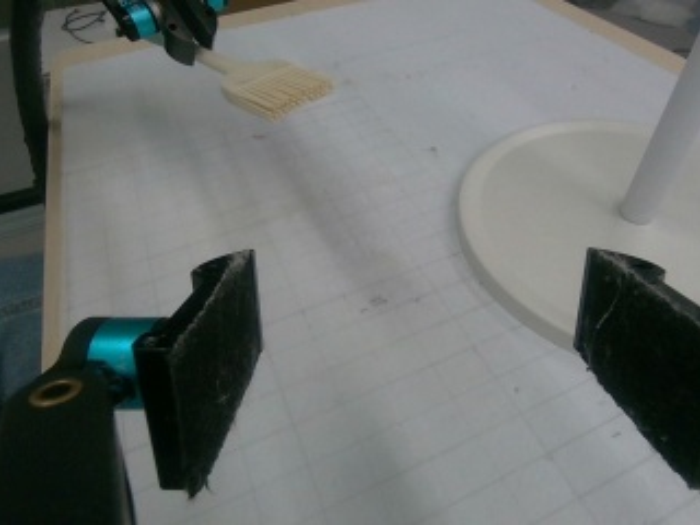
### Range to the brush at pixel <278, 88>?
18.9 centimetres

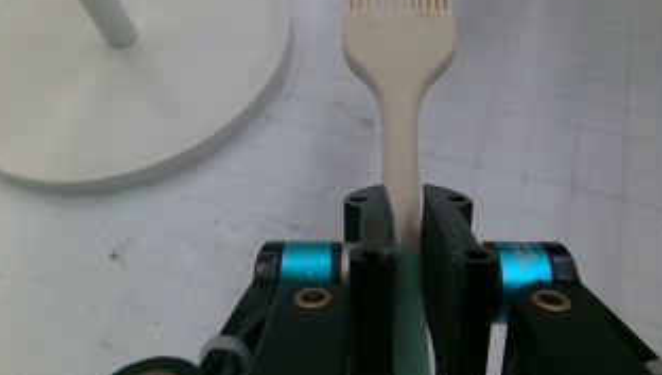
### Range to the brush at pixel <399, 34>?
11.1 centimetres

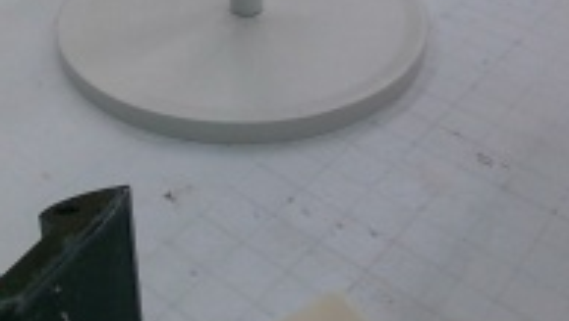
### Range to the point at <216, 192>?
28.0 centimetres

